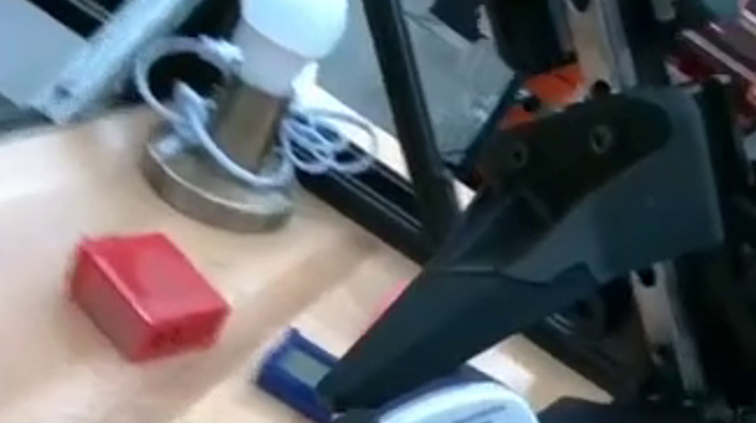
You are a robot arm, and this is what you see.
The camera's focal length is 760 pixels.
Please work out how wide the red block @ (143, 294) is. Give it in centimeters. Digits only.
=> 6.3
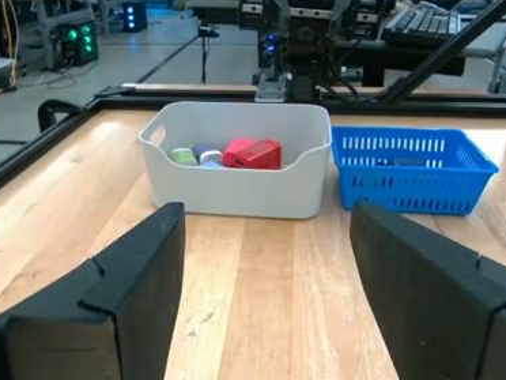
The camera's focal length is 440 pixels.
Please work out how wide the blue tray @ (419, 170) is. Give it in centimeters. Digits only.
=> 14.2
